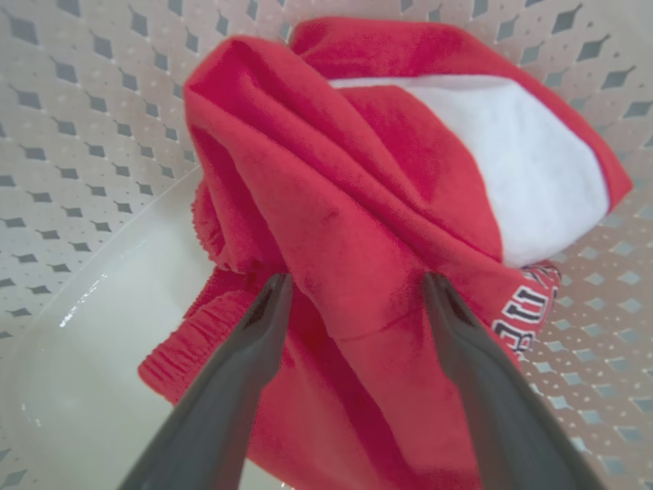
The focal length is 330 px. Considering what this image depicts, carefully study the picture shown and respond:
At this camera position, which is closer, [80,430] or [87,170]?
[87,170]

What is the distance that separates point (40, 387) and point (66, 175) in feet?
0.373

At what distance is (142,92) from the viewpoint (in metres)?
0.128

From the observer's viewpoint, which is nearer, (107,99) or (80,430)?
(107,99)

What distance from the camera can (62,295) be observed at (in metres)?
0.175

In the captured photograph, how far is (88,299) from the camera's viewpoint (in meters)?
0.180

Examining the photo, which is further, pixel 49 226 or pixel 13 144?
pixel 49 226

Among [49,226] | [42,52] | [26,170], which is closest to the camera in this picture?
[42,52]

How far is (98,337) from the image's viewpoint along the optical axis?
0.181 m

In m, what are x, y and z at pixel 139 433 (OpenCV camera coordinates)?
(-0.094, 0.095, 0.177)

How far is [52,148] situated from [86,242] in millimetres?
59

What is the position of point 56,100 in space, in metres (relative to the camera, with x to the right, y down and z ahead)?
(-0.084, -0.045, 0.109)

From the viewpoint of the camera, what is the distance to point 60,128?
0.118 m

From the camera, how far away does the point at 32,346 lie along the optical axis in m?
0.174

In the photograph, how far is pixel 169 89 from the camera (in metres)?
0.134

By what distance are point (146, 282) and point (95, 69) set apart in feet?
0.356

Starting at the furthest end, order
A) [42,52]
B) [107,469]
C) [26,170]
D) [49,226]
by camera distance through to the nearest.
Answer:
[107,469] → [49,226] → [26,170] → [42,52]

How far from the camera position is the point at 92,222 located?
162mm

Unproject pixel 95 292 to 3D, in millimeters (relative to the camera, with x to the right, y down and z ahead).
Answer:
(-117, 24, 180)

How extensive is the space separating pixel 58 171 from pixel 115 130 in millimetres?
25

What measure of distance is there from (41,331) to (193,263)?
7.7cm

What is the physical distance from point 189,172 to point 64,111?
0.231 ft

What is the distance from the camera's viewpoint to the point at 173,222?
7.31 inches
